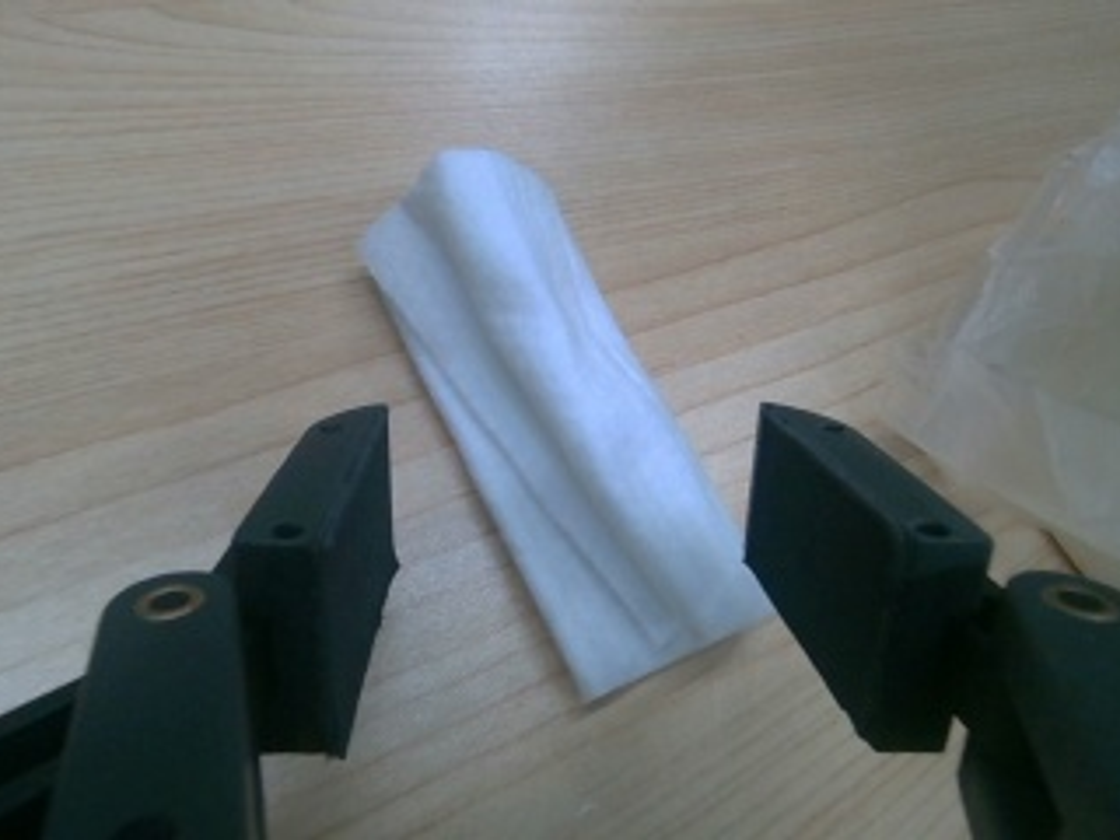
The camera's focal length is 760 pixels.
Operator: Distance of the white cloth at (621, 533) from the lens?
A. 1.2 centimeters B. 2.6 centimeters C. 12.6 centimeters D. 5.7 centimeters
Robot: C.
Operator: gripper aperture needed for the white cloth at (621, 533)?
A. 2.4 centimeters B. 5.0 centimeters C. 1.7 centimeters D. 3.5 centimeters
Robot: D.
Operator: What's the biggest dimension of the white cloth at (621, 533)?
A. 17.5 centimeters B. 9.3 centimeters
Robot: B.
